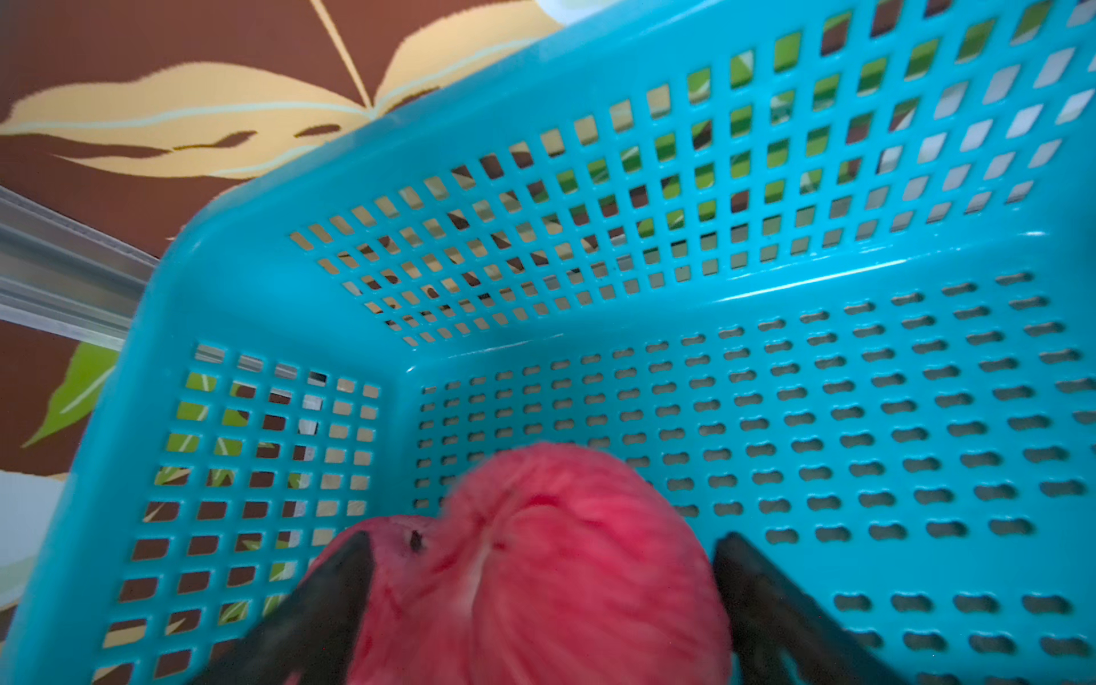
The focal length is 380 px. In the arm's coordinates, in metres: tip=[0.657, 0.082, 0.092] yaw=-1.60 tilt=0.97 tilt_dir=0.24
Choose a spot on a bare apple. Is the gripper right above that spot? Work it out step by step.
Bare apple: pixel (551, 592)
Going straight down, the gripper lands at: (545, 555)
Gap right in the image ≈ 0.009 m
Gap up in the image ≈ -0.005 m
Image right, in the arm's axes = (cos(yaw), sin(yaw)) = (cos(-1.60), sin(-1.60)) = (-0.029, -1.000)
Image up, in the arm's axes = (-sin(yaw), cos(yaw)) = (1.000, -0.029)
Move = gap right * image right + gap up * image up = 0.009 * (-0.029, -1.000) + (-0.005) * (1.000, -0.029) = (-0.005, -0.009) m
Goal = tip + move = (0.657, 0.082) + (-0.005, -0.009) = (0.652, 0.073) m
Length of the move = sqrt((-0.005)^2 + (-0.009)^2) = 0.010 m
Lined up (within 0.02 m)? 0.010 < 0.02, so yes
